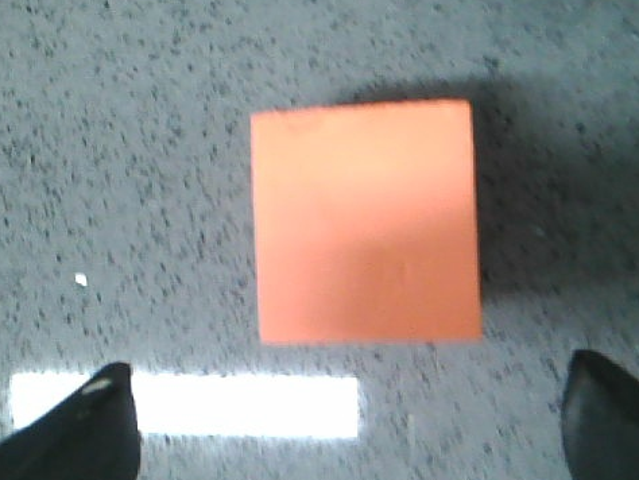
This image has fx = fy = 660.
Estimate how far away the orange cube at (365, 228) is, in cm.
17.8
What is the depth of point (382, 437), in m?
0.235
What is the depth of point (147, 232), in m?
0.245
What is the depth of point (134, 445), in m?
0.107
